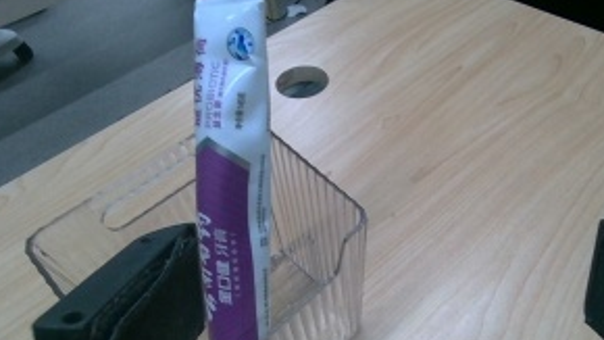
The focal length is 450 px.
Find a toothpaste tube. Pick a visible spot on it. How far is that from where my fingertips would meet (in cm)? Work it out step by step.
Where the fingertips would meet: pixel (389, 243), depth ~ 11.2 cm
Toothpaste tube: pixel (232, 138), depth ~ 19.5 cm
Forward = object depth - fingertip depth = 19.5 - 11.2 = 8.3 cm
Right of the fingertips ~ -6.0 cm
Down from the fingertips ~ -4.0 cm
Total distance = sqrt(forward**2 + right**2 + down**2) = sqrt(8.3**2 + (-6.0)**2 + (-4.0)**2) = 11.0 cm
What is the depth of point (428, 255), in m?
0.301
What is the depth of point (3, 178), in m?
1.249
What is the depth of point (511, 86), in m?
0.407
